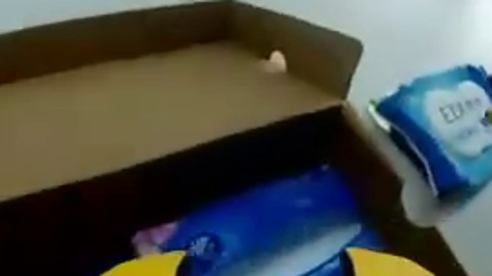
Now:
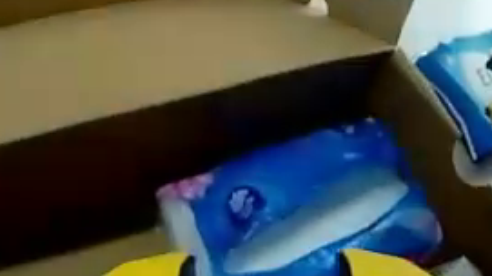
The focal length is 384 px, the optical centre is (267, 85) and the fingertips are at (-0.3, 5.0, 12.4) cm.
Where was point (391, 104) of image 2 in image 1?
[342, 155]
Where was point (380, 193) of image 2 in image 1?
[330, 236]
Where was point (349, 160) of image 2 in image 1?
[302, 208]
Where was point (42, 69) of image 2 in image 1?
[31, 132]
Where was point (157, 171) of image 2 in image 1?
[128, 223]
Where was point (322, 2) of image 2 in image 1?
[281, 58]
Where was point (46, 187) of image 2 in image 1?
[35, 236]
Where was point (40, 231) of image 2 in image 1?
[30, 272]
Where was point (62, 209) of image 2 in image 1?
[49, 254]
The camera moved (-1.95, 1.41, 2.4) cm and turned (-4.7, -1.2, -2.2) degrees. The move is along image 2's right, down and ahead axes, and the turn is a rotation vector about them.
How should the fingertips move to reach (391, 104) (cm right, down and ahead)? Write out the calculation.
Match in image 1: (342, 155)
Lens distortion: small
Without the rotation = (342, 155) rotated by (4.7, 1.2, 2.2) degrees = (347, 126)
Disparity in x = 347 − 391 = -44 px
Pixels from centre = 347 − 267 = 80 px
Depth = (focal length × move right − pixels from centre × move ahead) ÷ disparity = (384 × (-1.95) − 80 × 2.4) ÷ (-44) = (-748.8 − 192) ÷ (-44) = -940.8 ÷ (-44) = 21.4 cm
Right of the camera ≈ 7.2 cm
Down from the camera ≈ 1.1 cm
From the fingertips = (right, down, depth) − fingertips = (7.2, 1.1, 21.4) − (-0.3, 5.0, 12.4) = (7.5, -3.9, 9.0) cm
Between the fingers? no
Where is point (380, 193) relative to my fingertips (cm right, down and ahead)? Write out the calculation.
Match in image 1: (330, 236)
Lens distortion: large, but it mostly cancels out here
Without the rotation = (330, 236) rotated by (4.7, 1.2, 2.2) degrees = (331, 204)
Disparity in x = 331 − 380 = -49 px
Pixels from centre = 331 − 267 = 64 px
Depth = (focal length × move right − pixels from centre × move ahead) ÷ disparity = (384 × (-1.95) − 64 × 2.4) ÷ (-49) = (-748.8 − 153.6) ÷ (-49) = -902.4 ÷ (-49) = 18.4 cm
Right of the camera ≈ 5.8 cm
Down from the camera ≈ 5.5 cm
From the fingertips = (right, down, depth) − fingertips = (5.8, 5.5, 18.4) − (-0.3, 5.0, 12.4) = (6.1, 0.5, 6.0) cm
Between the fingers? no
